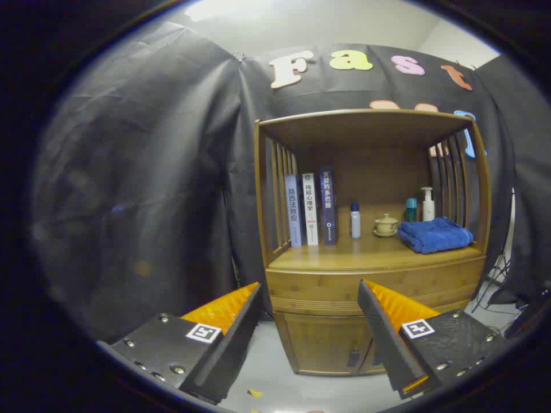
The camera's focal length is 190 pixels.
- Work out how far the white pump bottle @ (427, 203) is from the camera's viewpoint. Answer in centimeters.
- The camera's distance to the white pump bottle @ (427, 203) comes out to 48.8 cm.
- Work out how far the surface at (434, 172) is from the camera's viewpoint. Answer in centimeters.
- The camera's distance to the surface at (434, 172) comes out to 50.0 cm.
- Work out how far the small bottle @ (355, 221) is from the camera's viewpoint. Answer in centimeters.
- The camera's distance to the small bottle @ (355, 221) comes out to 58.9 cm.
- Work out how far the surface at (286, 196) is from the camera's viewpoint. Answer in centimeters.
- The camera's distance to the surface at (286, 196) comes out to 59.2 cm.
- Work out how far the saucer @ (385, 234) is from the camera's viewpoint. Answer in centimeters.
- The camera's distance to the saucer @ (385, 234) comes out to 53.2 cm.
